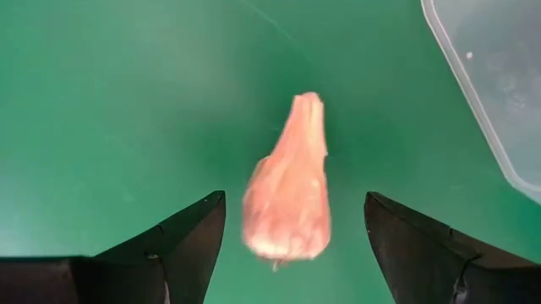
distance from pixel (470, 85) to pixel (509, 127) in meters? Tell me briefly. That's roughly 0.028 metres.
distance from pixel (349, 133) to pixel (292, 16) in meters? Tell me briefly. That's roughly 0.058 metres.
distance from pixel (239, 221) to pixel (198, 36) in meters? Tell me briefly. That's roughly 0.093 metres.
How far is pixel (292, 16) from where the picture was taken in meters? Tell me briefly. Pixel (292, 16) sits about 0.117 metres away.
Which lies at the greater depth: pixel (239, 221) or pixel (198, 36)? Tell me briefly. Pixel (239, 221) lies farther out.
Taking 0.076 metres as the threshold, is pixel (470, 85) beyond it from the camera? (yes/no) Yes.
